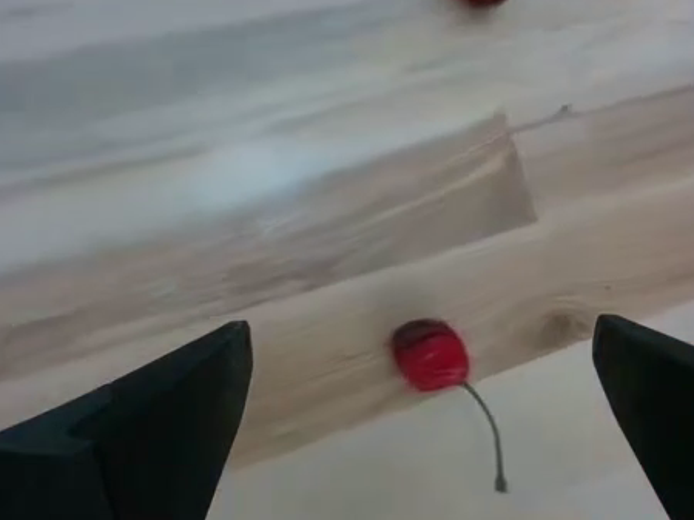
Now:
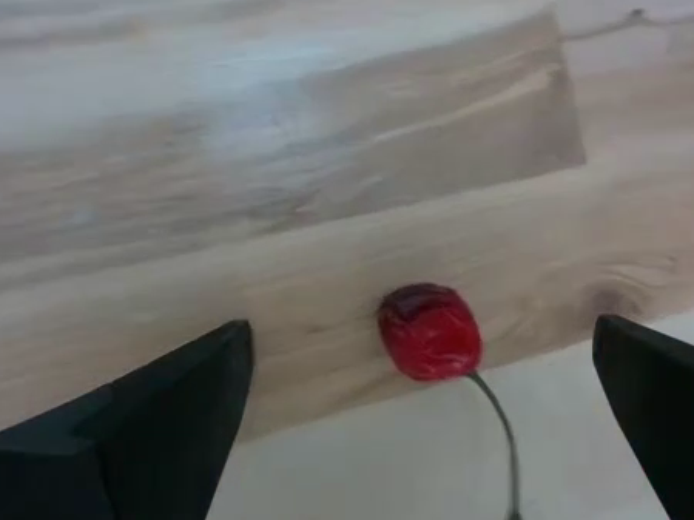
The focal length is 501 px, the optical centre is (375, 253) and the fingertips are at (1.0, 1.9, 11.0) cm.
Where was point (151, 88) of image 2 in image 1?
[217, 190]
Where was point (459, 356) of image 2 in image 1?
[453, 370]
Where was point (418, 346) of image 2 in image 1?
[422, 364]
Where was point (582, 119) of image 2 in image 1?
[531, 189]
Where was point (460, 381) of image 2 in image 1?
[455, 390]
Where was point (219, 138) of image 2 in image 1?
[268, 222]
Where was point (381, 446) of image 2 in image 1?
[399, 444]
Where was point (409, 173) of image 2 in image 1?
[407, 238]
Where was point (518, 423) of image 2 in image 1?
[500, 418]
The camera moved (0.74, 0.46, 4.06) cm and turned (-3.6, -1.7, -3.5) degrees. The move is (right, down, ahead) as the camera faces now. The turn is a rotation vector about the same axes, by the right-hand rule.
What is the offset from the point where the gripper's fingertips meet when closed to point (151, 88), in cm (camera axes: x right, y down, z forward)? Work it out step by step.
Same point in image 1: (217, 190)
Lens distortion: small
Corrected for the turn = (217, 190) rotated by (3.6, 1.7, 3.5) degrees = (237, 149)
Parallax in x = 237 - 151 = 86 px
Pixels from centre = 237 - 375 = -138 px
Depth = (focal length × move right - pixels from centre × move ahead) / parallax = (501 × 0.74 - (-138) × 4.06) / 86 = (370.74 - (-560.28)) / 86 = 931.02 / 86 = 10.8 cm
Right of the camera = (x - centre x) × depth / focal length = (151 - 375) × 10.8 / 501 = -4.8 cm
Down from the camera = (y - centre y) × depth / focal length = (88 - 253) × 10.8 / 501 = -3.6 cm
From the fingertips = (right, down, depth) - fingertips = (-4.8, -3.6, 10.8) - (1.0, 1.9, 11.0) = (-5.8, -5.5, -0.2) cm
Would closing now pinch that exact spot? no
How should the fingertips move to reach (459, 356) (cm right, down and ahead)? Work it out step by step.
Same point in image 1: (453, 370)
Lens distortion: small, but the shift is too small to rely on once the turn is undone
Depth ≈ 10.5 cm
Right of the camera = (x - centre x) × depth / focal length = (459 - 375) × 10.5 / 501 = 1.8 cm
Down from the camera = (y - centre y) × depth / focal length = (356 - 253) × 10.5 / 501 = 2.2 cm
From the fingertips = (right, down, depth) - fingertips = (1.8, 2.2, 10.5) - (1.0, 1.9, 11.0) = (0.8, 0.3, -0.5) cm
Would closing now pinch that exact spot? yes
